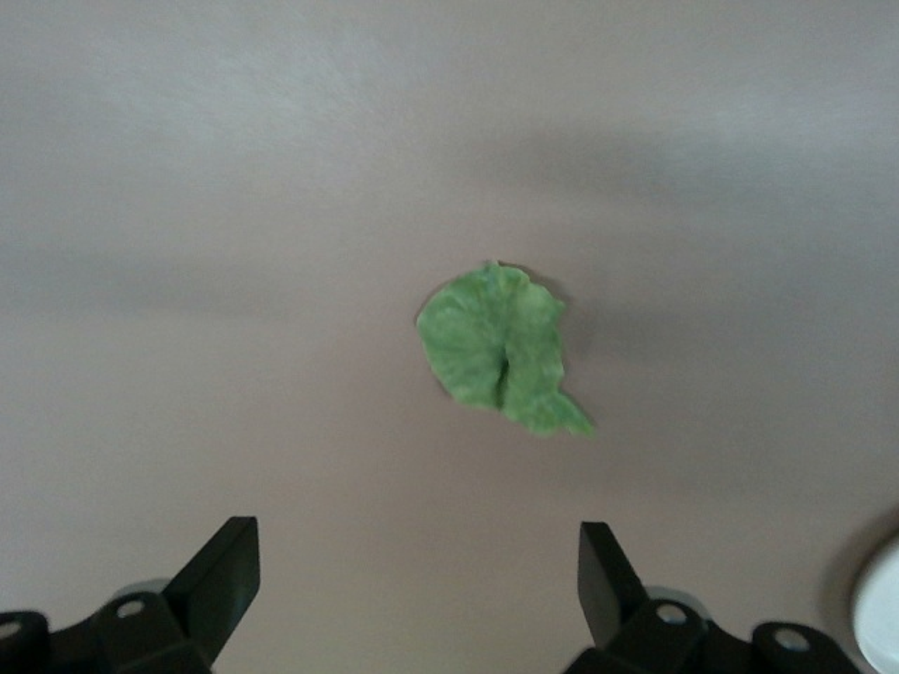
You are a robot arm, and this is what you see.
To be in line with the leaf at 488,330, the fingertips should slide 3.3 cm to the right.
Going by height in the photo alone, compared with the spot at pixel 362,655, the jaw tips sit higher.
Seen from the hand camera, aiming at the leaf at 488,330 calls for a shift up.
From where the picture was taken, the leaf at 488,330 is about 37.3 cm away.
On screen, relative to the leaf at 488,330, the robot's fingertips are lower.
